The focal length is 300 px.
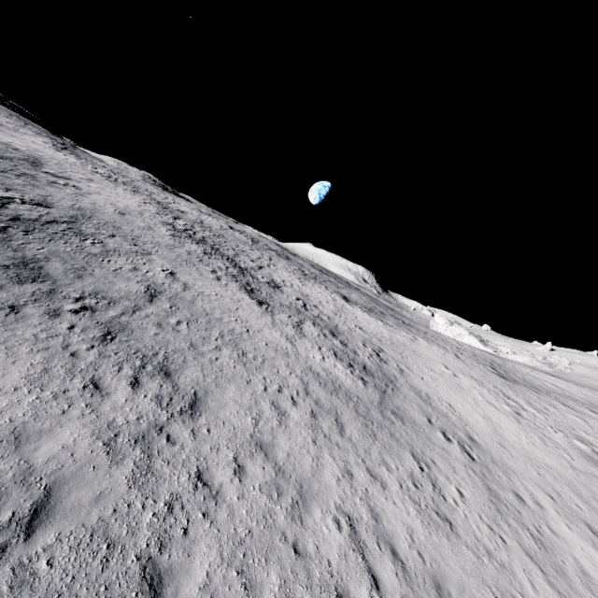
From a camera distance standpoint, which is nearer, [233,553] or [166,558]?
[166,558]

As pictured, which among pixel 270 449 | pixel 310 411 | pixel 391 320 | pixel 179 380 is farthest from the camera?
pixel 391 320

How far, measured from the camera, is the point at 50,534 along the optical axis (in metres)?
5.29

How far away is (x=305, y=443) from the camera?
10.2 meters

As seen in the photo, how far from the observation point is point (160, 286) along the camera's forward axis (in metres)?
16.2

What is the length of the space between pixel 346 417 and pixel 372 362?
7.94 metres

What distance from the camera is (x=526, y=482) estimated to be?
1370 centimetres

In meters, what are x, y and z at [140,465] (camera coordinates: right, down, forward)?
(-3.75, 3.95, 7.08)

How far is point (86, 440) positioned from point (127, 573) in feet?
9.88

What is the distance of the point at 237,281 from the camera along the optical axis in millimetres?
23719

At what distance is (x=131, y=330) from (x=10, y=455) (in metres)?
5.81

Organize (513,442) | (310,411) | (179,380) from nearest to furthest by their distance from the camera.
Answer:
(179,380), (310,411), (513,442)

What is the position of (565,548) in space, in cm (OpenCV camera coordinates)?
(965, 901, 1082)

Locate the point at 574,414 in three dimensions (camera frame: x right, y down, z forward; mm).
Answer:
(23741, 9956, 25797)

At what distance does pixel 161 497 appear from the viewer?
21.9 ft

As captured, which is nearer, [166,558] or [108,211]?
[166,558]

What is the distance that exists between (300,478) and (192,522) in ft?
10.8

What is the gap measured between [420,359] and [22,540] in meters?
25.3

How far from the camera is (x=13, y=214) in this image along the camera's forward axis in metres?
15.7

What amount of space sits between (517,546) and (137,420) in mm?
12808

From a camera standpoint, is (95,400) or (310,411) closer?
(95,400)

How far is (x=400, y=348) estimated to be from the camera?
26000 millimetres

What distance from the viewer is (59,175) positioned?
2972 cm
